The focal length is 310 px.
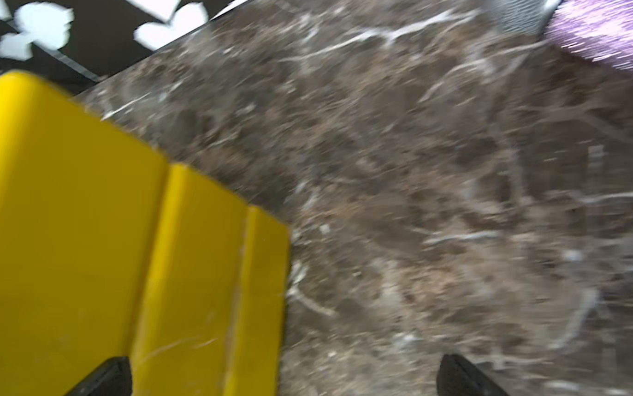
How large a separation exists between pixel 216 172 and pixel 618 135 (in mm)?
341

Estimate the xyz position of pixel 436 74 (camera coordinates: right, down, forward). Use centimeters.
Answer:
(10.4, -10.3, 29.1)

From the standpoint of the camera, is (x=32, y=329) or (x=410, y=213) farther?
(x=410, y=213)

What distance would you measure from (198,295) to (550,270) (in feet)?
0.73

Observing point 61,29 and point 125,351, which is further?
point 61,29

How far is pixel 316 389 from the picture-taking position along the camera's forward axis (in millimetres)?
248

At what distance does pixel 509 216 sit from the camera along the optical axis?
0.778 feet

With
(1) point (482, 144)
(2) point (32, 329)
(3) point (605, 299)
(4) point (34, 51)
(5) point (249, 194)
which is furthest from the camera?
(4) point (34, 51)

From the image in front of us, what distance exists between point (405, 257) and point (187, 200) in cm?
17.0

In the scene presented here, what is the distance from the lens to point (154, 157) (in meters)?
0.16

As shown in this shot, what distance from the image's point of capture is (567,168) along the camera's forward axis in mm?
234

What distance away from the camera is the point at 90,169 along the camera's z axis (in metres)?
0.12

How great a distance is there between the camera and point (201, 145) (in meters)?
0.38

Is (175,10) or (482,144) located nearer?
(482,144)

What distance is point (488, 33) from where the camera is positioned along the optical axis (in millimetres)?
286

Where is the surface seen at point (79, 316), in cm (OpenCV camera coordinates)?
(-9.9, 4.6, 11.9)

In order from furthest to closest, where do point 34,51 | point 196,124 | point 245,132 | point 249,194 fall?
point 34,51 > point 196,124 > point 245,132 > point 249,194

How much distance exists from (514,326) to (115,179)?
0.25m

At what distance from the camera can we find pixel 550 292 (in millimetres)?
216

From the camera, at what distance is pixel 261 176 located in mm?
332

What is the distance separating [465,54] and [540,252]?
0.16 metres

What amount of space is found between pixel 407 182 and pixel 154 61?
456 millimetres

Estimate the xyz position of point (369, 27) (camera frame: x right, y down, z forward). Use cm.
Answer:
(5.4, -16.7, 33.5)
